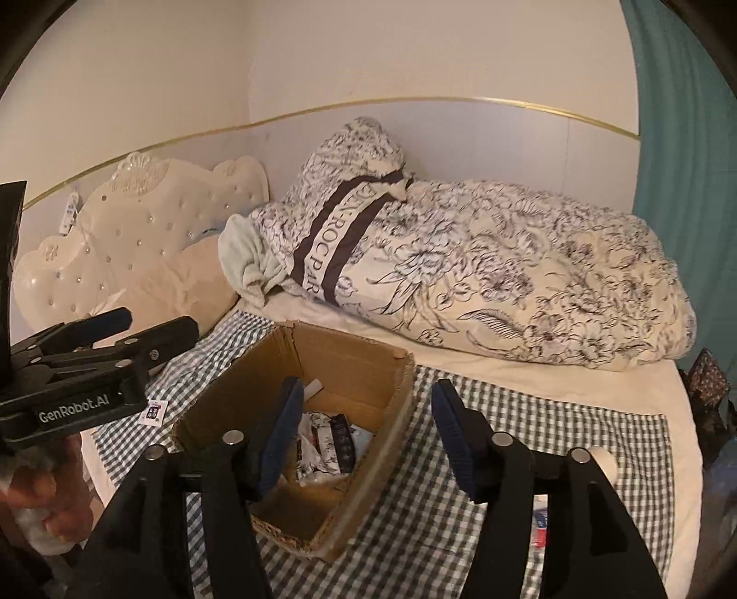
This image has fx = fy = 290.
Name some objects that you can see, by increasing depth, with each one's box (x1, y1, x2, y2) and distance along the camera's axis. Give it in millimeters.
- black white plastic package: [296, 412, 373, 485]; 359 mm
- brown cardboard box: [174, 322, 416, 561]; 429 mm
- floral duvet: [251, 118, 696, 370]; 518 mm
- beige pillow: [95, 235, 237, 346]; 675 mm

